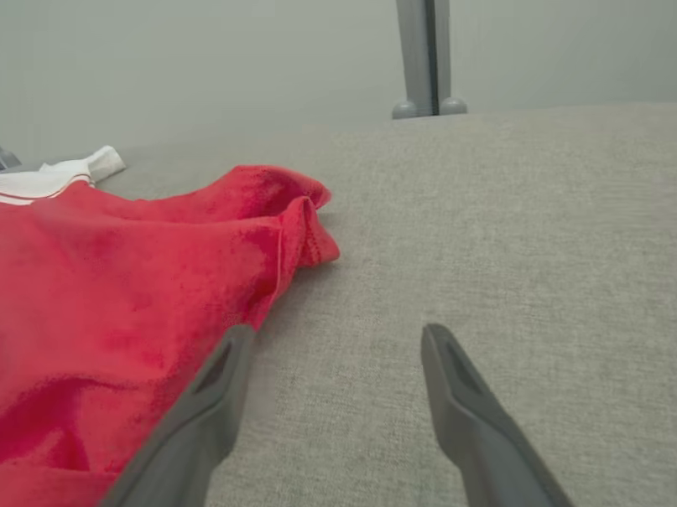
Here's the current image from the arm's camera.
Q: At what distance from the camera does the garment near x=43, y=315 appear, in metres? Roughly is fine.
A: The depth is 0.16 m.
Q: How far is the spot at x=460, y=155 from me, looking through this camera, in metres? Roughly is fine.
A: Close to 0.28 m.
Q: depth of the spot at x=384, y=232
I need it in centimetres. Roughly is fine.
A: It's about 23 cm away.
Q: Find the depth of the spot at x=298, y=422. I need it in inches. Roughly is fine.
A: Somewhere near 6 in.
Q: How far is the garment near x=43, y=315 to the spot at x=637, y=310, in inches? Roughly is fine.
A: About 9 in, straight-line.
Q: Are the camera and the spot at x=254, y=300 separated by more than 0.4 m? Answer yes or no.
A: no
